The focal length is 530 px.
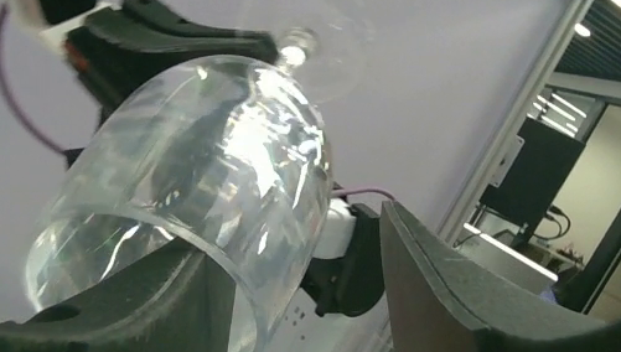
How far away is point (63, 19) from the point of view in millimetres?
323

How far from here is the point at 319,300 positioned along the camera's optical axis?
565 millimetres

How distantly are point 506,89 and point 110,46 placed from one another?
824 mm

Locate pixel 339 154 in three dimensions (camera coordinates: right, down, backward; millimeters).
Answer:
(50, -39, -929)

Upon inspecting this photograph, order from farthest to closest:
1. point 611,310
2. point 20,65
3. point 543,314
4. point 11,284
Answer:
point 611,310
point 11,284
point 20,65
point 543,314

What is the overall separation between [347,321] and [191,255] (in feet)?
1.675

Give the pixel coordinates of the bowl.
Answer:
(201,153)

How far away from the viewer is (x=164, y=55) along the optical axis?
289mm

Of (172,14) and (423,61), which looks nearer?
(172,14)

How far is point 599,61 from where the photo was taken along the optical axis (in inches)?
226.60

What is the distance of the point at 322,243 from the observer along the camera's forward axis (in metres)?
0.534

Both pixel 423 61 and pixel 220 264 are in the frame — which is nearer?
pixel 220 264

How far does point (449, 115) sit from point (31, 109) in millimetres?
692

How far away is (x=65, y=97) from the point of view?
819mm

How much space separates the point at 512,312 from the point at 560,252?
6.635 m

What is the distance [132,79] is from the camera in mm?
305

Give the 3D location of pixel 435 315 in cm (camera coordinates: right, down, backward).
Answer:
(1.8, 2.0, -7.9)

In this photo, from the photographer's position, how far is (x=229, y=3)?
826mm
